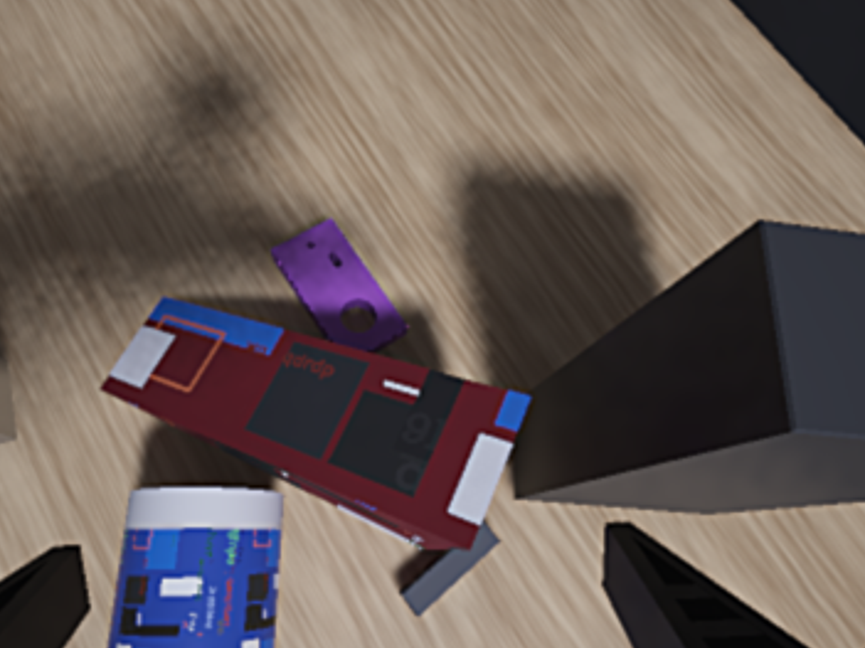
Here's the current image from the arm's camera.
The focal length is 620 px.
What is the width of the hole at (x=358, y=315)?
2 cm

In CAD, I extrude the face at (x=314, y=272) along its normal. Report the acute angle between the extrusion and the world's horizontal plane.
89°

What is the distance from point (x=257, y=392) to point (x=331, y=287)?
8 cm

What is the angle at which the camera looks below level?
68°

